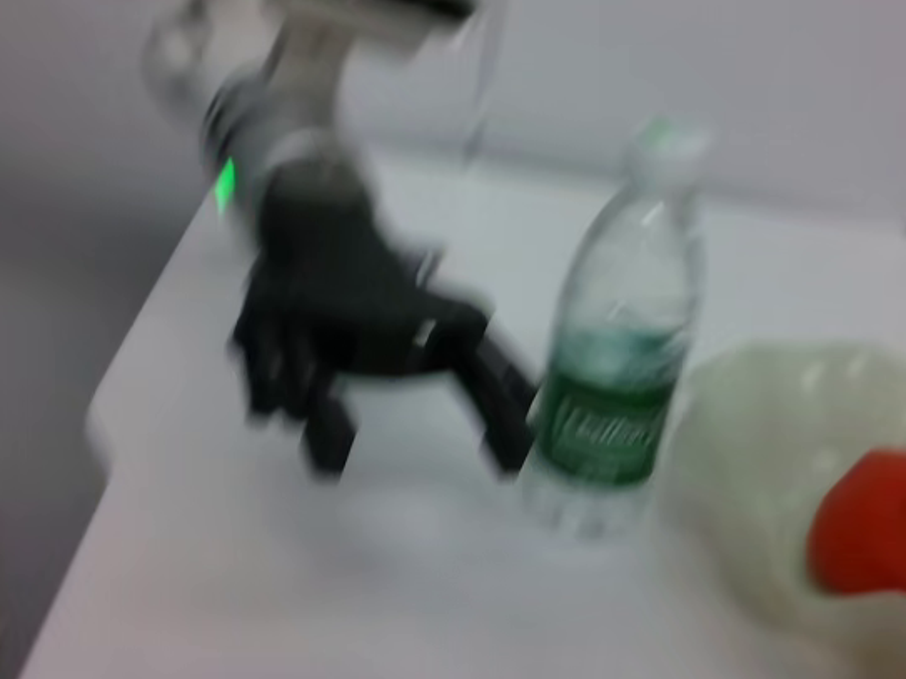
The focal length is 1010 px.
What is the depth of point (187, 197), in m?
0.88
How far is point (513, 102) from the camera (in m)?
0.87
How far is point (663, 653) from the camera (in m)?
0.40
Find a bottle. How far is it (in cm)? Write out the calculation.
Pixel: (614, 374)
Edge pixels: (572, 533), (674, 129)
Apparent span = √((674 - 572)² + (533 - 129)²) = 417 px
True span ≈ 18.4 cm
Depth = focal length · true span / apparent span = 1010 · 18.4 / 417 = 44.6 cm
